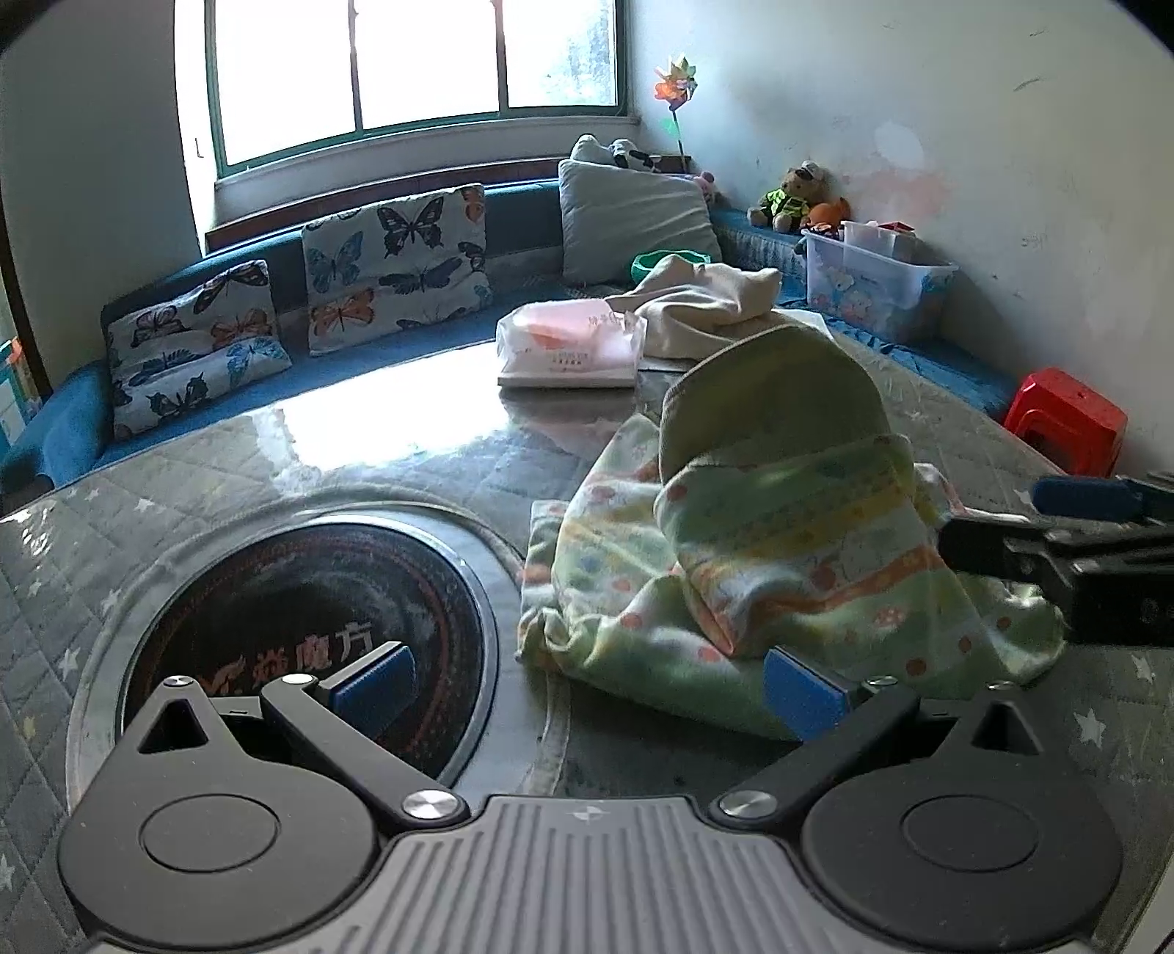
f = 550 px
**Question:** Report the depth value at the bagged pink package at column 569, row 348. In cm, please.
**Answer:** 44.9 cm

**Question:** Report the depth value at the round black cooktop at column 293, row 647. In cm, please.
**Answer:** 26.1 cm

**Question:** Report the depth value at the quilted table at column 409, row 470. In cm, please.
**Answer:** 38.1 cm

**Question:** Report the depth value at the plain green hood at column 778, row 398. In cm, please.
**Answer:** 26.0 cm

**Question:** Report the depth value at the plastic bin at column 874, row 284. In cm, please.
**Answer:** 132.7 cm

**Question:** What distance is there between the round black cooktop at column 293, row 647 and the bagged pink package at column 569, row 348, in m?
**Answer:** 0.319 m

